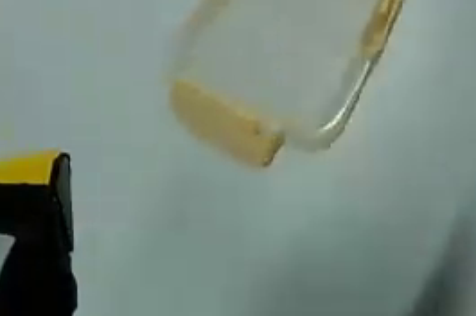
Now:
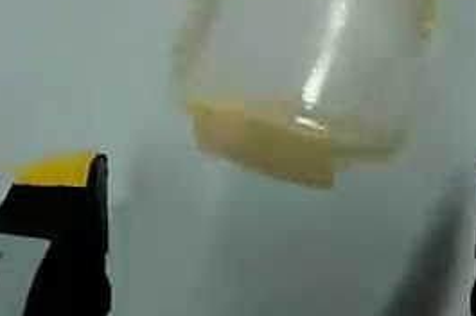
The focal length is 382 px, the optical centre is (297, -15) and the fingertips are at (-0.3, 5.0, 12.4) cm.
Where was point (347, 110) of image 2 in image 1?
[297, 109]
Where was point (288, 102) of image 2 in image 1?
[252, 98]
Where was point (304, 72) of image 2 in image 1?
[270, 77]
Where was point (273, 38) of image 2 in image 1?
[253, 48]
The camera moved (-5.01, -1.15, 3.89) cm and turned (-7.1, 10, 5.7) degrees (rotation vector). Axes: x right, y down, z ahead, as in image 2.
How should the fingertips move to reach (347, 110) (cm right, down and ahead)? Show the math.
In image 1: (297, 109)
Lens distortion: small
Without the rotation = (297, 109) rotated by (7.1, -10, -5.7) degrees = (241, 62)
Parallax in x = 241 - 347 = -106 px
Pixels from centre = 241 - 297 = -56 px
Depth = (focal length * move right - pixels from centre * move ahead) / parallax = (382 * (-5.01) - (-56) * 3.89) / (-106) = (-1913.82 - (-217.84)) / (-106) = -1695.98 / (-106) = 16.0 cm
Right of the camera ≈ 2.2 cm
Down from the camera ≈ 5.4 cm
From the fingertips = (right, down, depth) - fingertips = (2.2, 5.4, 16.0) - (-0.3, 5.0, 12.4) = (2.5, 0.4, 3.6) cm
If I closed now, would that point be between the fingertips? no
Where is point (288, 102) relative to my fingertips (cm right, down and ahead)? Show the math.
In image 1: (252, 98)
Lens distortion: small
Without the rotation = (252, 98) rotated by (7.1, -10, -5.7) degrees = (194, 58)
Parallax in x = 194 - 288 = -94 px
Pixels from centre = 194 - 297 = -103 px
Depth = (focal length * move right - pixels from centre * move ahead) / parallax = (382 * (-5.01) - (-103) * 3.89) / (-94) = (-1913.82 - (-400.67)) / (-94) = -1513.15 / (-94) = 16.1 cm
Right of the camera ≈ -0.4 cm
Down from the camera ≈ 5.1 cm
From the fingertips = (right, down, depth) - fingertips = (-0.4, 5.1, 16.1) - (-0.3, 5.0, 12.4) = (-0.1, 0.1, 3.7) cm
If I closed now, would that point be between the fingertips? no
